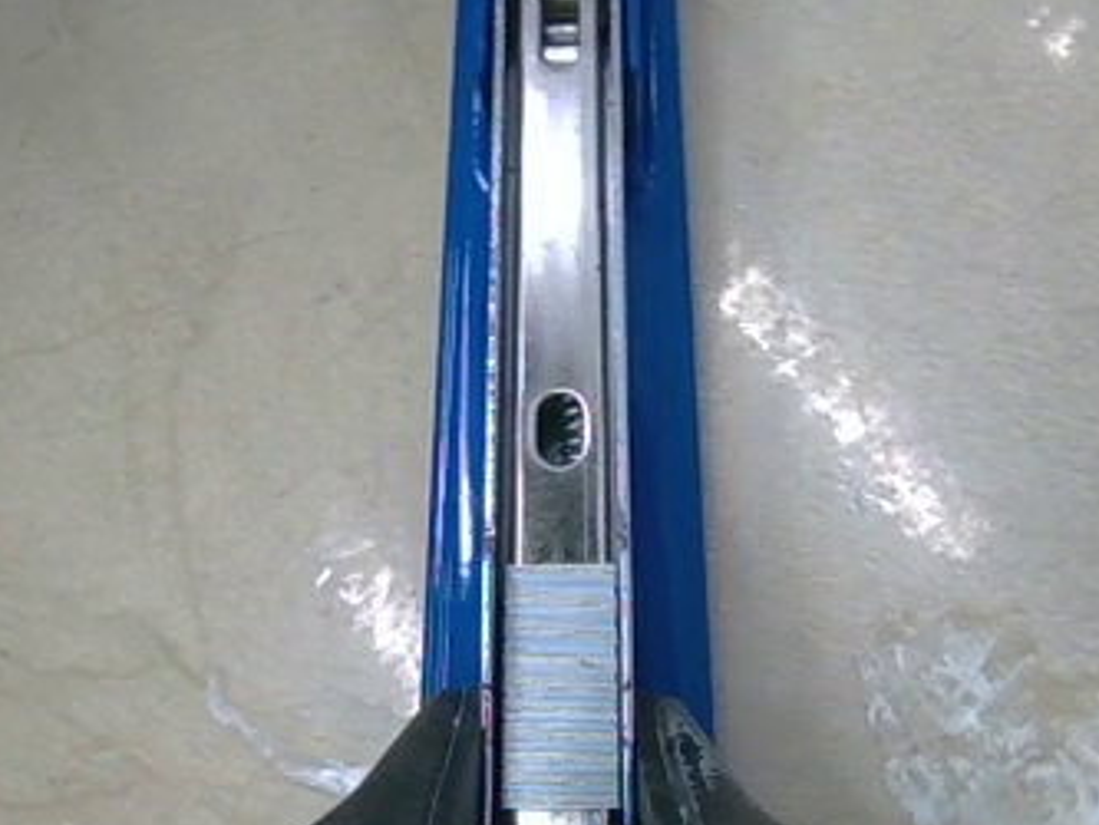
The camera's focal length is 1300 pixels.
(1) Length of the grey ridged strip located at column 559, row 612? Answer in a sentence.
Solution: Measured end to end, the grey ridged strip located at column 559, row 612 is approximately 0.025 m.
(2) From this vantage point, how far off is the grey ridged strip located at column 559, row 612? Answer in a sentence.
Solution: The grey ridged strip located at column 559, row 612 lies at roughly 0.133 m from the camera.
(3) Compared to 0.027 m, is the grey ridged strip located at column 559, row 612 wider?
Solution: No
